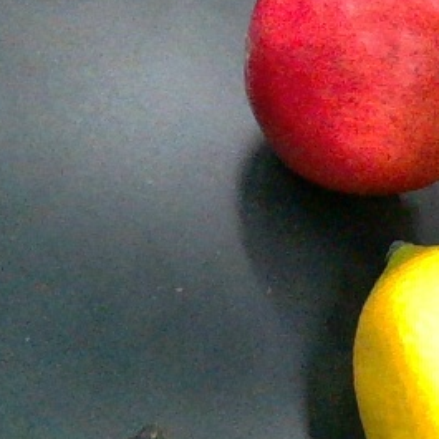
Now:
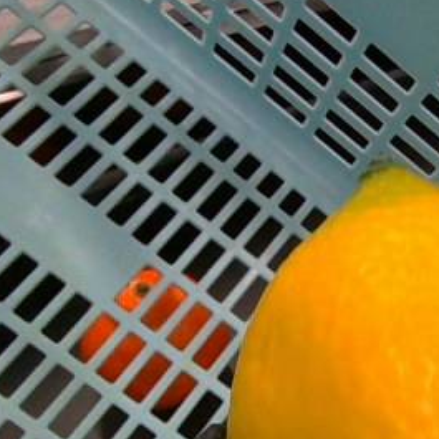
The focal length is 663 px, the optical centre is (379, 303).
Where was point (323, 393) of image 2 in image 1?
moved
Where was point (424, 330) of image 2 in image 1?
moved
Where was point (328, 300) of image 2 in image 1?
moved
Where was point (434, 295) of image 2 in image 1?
moved
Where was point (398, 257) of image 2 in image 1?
moved
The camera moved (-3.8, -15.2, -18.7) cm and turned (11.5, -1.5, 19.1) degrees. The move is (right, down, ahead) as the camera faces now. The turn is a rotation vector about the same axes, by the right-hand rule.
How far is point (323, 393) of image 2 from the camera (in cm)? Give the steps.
In image 1: it moved, so can't triangulate
Estimated depth ≈ 7.7 cm
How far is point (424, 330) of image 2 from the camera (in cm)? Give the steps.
In image 1: it moved, so can't triangulate
Estimated depth ≈ 7.6 cm
